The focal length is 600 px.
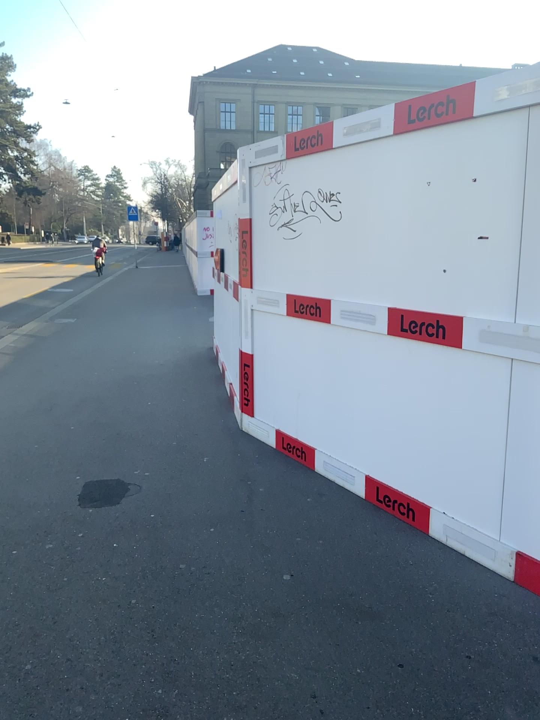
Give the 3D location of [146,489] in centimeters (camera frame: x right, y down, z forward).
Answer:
(-73, 82, 361)

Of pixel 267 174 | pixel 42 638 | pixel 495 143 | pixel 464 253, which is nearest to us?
pixel 42 638

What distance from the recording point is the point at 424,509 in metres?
3.08

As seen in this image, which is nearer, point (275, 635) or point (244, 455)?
point (275, 635)

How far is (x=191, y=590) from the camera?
2.58 metres

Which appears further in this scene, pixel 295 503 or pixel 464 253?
pixel 295 503

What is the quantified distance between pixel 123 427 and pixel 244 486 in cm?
135

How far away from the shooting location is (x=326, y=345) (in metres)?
3.68

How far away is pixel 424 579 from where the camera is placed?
2.65m

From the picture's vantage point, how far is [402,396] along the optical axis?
3.16m

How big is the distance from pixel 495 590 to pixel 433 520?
53 centimetres

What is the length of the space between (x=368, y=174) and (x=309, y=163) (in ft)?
1.99

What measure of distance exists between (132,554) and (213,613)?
2.02 ft

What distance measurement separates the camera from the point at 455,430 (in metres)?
2.85

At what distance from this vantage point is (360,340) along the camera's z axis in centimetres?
340

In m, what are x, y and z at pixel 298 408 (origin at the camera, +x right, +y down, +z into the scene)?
(0.20, 0.38, 4.05)

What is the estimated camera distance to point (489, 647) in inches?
87.0

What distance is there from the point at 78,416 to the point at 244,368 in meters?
1.41

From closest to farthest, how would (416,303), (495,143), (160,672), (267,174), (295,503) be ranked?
1. (160,672)
2. (495,143)
3. (416,303)
4. (295,503)
5. (267,174)

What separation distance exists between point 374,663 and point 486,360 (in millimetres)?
1331

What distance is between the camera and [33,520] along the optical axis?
10.5 feet

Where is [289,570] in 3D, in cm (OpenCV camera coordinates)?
(9, 99, 273)

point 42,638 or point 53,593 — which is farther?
point 53,593
